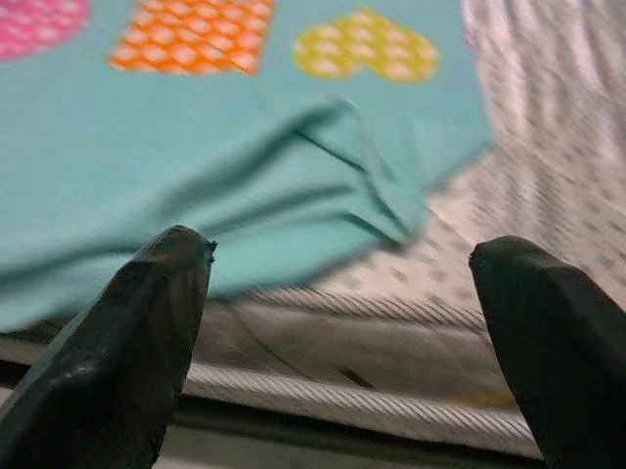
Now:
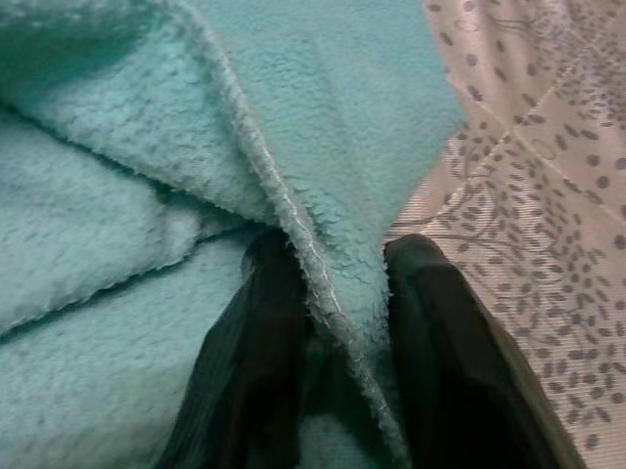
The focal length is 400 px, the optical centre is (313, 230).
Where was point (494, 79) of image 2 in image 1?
[527, 125]
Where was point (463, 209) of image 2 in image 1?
[492, 186]
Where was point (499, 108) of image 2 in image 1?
[527, 141]
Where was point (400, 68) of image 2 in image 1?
[471, 125]
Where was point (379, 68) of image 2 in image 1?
[458, 126]
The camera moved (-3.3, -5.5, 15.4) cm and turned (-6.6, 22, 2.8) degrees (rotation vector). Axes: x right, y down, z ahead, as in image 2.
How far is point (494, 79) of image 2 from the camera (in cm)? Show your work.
Same point in image 1: (527, 125)
Lens distortion: small
Corrected for the turn = (527, 125) rotated by (6.6, -22, -2.8) degrees = (354, 83)
Parallax in x = 354 - 494 = -140 px
Pixels from centre = 354 - 313 = 41 px
Depth = (focal length * move right - pixels from centre * move ahead) / parallax = (400 * (-3.3) - 41 * 15.4) / (-140) = (-1320 - 631.4) / (-140) = -1951.4 / (-140) = 13.9 cm
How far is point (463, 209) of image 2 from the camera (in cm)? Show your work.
Same point in image 1: (492, 186)
Lens distortion: small
Corrected for the turn = (492, 186) rotated by (6.6, -22, -2.8) degrees = (326, 139)
Parallax in x = 326 - 463 = -137 px
Pixels from centre = 326 - 313 = 13 px
Depth = (focal length * move right - pixels from centre * move ahead) / parallax = (400 * (-3.3) - 13 * 15.4) / (-137) = (-1320 - 200.2) / (-137) = -1520.2 / (-137) = 11.1 cm
